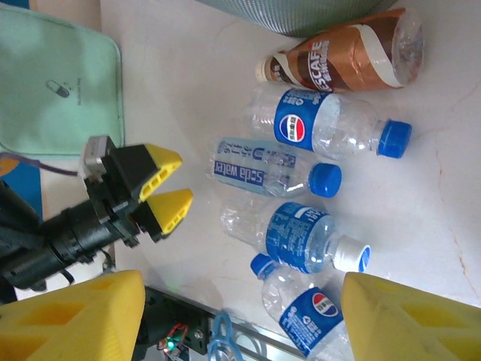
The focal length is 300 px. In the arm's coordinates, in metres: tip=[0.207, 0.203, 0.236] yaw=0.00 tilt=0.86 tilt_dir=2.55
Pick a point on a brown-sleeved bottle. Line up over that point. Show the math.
Brown-sleeved bottle: pixel (338, 56)
Going straight down, the gripper lands at: (420, 214)
Offset right in the picture ≈ -0.046 m
Offset up in the picture ≈ 0.130 m
Picture right, in the arm's axes = (cos(yaw), sin(yaw)) = (cos(0.00), sin(0.00)) = (1.000, 0.000)
Picture up, in the arm's axes = (-sin(yaw), cos(yaw)) = (0.000, 1.000)
Move = offset right × picture right + offset up × picture up = -0.046 × (1.000, 0.000) + 0.130 × (0.000, 1.000) = (-0.046, 0.130) m
Goal = tip + move = (0.207, 0.203) + (-0.046, 0.130) = (0.161, 0.333) m
Length of the move = √((-0.046)² + 0.130²) = 0.138 m
Lined up before moving (within 0.02 m)? 0.138 ≥ 0.02, so no
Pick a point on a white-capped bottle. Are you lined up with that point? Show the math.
White-capped bottle: pixel (293, 233)
Going straight down, the gripper lands at: (420, 214)
Offset right in the picture ≈ -0.089 m
Offset up in the picture ≈ -0.020 m
Picture right, in the arm's axes = (cos(yaw), sin(yaw)) = (cos(0.00), sin(0.00)) = (1.000, 0.000)
Picture up, in the arm's axes = (-sin(yaw), cos(yaw)) = (0.000, 1.000)
Move = offset right × picture right + offset up × picture up = -0.089 × (1.000, 0.000) + (-0.020) × (0.000, 1.000) = (-0.089, -0.020) m
Goal = tip + move = (0.207, 0.203) + (-0.089, -0.020) = (0.118, 0.183) m
Length of the move = √((-0.089)² + (-0.020)²) = 0.091 m
Lined up (within 0.02 m)? 0.091 ≥ 0.02, so no
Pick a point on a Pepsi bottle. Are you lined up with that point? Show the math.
Pepsi bottle: pixel (323, 124)
Going straight down, the gripper lands at: (420, 214)
Offset right in the picture ≈ -0.063 m
Offset up in the picture ≈ 0.078 m
Picture right, in the arm's axes = (cos(yaw), sin(yaw)) = (cos(0.00), sin(0.00)) = (1.000, 0.000)
Picture up, in the arm's axes = (-sin(yaw), cos(yaw)) = (0.000, 1.000)
Move = offset right × picture right + offset up × picture up = -0.063 × (1.000, 0.000) + 0.078 × (0.000, 1.000) = (-0.063, 0.078) m
Goal = tip + move = (0.207, 0.203) + (-0.063, 0.078) = (0.144, 0.281) m
Length of the move = √((-0.063)² + 0.078²) = 0.100 m
Lined up (within 0.02 m)? 0.100 ≥ 0.02, so no
